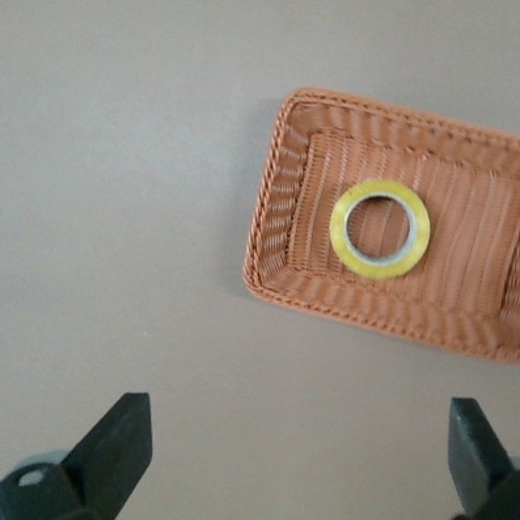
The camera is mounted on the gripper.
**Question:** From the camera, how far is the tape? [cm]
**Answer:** 59 cm

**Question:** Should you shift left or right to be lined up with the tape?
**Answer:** right

